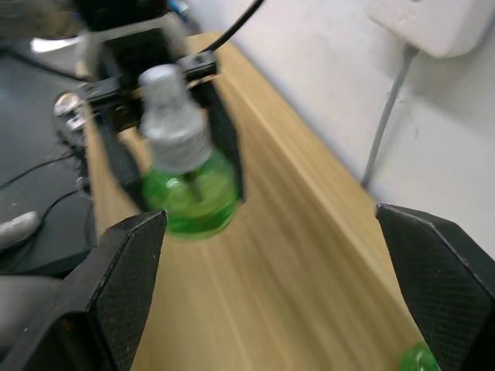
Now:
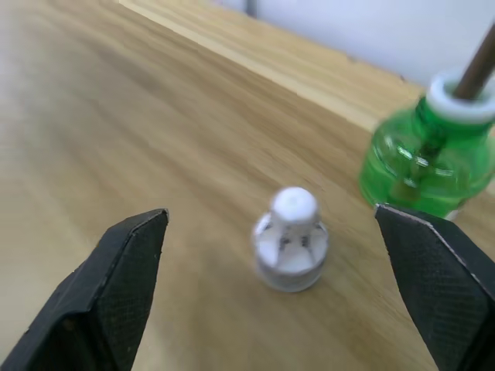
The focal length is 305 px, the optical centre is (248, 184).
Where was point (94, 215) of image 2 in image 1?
[241, 329]
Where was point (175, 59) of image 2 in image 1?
[300, 217]
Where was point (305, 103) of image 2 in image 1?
[376, 287]
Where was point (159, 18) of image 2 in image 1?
[295, 170]
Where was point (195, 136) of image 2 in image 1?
[302, 291]
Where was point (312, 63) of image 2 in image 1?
hidden
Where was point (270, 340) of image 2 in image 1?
out of view
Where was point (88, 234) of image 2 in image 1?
[237, 341]
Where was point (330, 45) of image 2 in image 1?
hidden
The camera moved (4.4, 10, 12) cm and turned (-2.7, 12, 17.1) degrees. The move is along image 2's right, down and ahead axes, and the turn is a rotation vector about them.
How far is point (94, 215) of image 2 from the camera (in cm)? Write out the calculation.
In image 1: (241, 329)
Lens distortion: small
With the camera's turn undone = (241, 329) rotated by (2.7, -12, -17.1) degrees = (219, 319)
Disparity in x = 219 − 94 = 125 px
Pixels from centre = 219 − 248 = -29 px
Depth = (focal length × move right − pixels from centre × move ahead) / disparity = (305 × 4.4 − (-29) × 12) / 125 = (1342 − (-348)) / 125 = 1690 / 125 = 13.5 cm
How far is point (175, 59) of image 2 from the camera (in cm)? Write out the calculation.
In image 1: (300, 217)
Lens distortion: small
With the camera's turn undone = (300, 217) rotated by (2.7, -12, -17.1) degrees = (242, 195)
Disparity in y = 195 − 59 = 136 px
Pixels from centre = 195 − 184 = 11 px
Depth = (focal length × move down − pixels from centre × move ahead) / disparity = (305 × 10 − 11 × 12) / 136 = (3050 − 132) / 136 = 2918 / 136 = 21.5 cm
